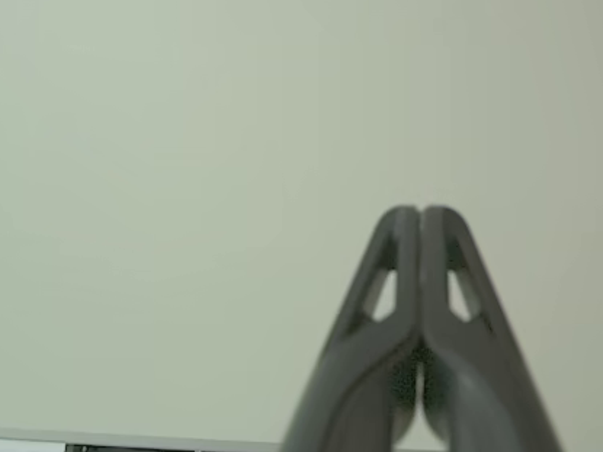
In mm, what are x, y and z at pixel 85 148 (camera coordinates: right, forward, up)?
(-238, 842, 87)

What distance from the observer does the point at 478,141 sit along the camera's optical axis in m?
0.747

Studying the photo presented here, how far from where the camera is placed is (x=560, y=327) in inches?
33.84

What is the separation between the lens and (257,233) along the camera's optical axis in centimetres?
86.4

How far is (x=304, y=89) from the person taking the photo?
2.476 feet

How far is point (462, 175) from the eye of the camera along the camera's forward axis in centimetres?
77.3

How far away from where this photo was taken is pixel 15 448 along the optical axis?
1.202 m

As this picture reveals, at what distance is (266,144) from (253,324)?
25.9 cm

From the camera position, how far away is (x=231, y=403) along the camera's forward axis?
3.364 ft

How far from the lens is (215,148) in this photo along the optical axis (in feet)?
2.664

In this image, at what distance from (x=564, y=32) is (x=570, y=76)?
0.153 ft

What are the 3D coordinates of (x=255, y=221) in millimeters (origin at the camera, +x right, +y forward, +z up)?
(-53, 855, 5)

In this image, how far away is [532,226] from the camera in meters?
0.791

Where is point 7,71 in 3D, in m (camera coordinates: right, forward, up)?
(-0.307, 0.805, 0.164)

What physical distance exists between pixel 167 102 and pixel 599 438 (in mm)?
717
